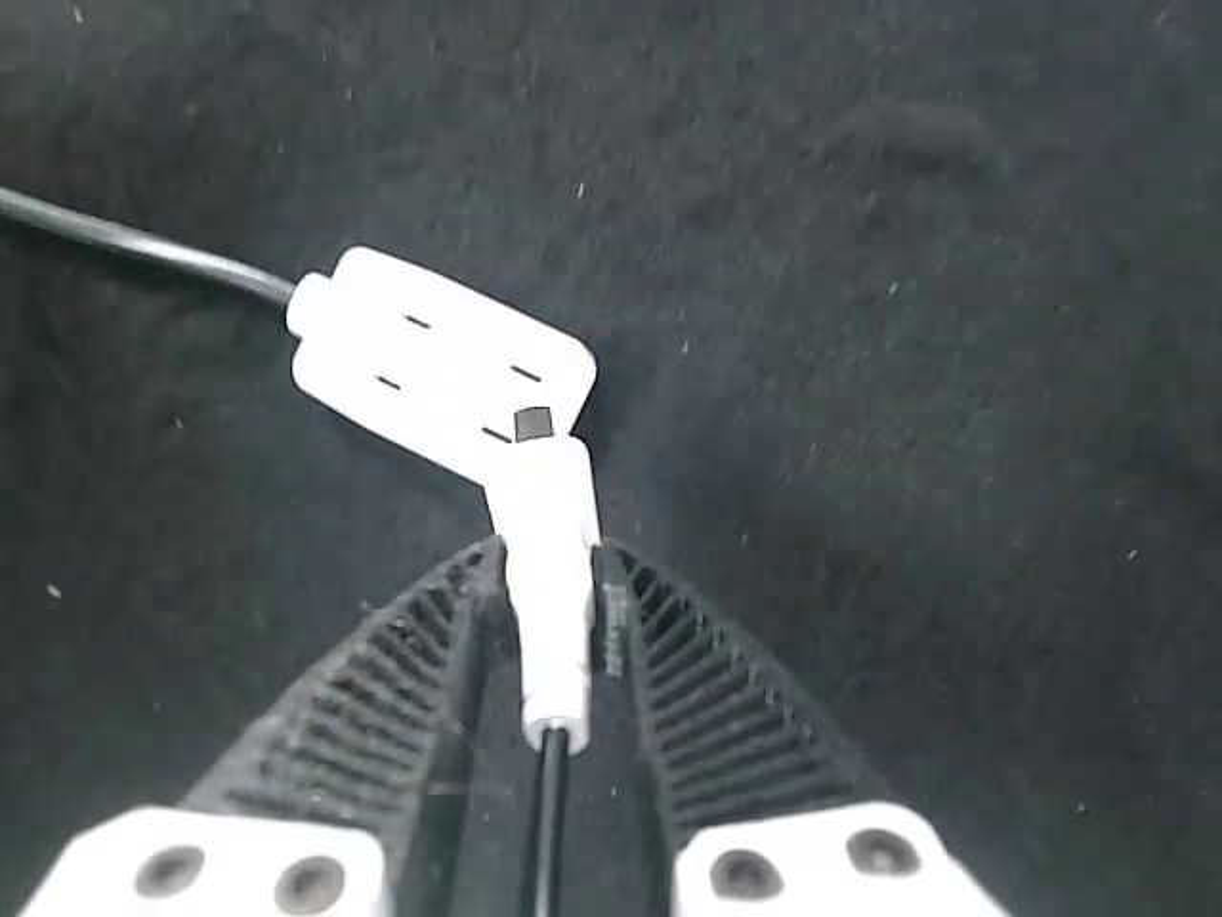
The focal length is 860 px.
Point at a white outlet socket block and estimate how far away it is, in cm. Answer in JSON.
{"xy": [426, 362], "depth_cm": 15.5}
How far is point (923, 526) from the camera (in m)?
0.17
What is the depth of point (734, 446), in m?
0.17
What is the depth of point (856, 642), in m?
0.17
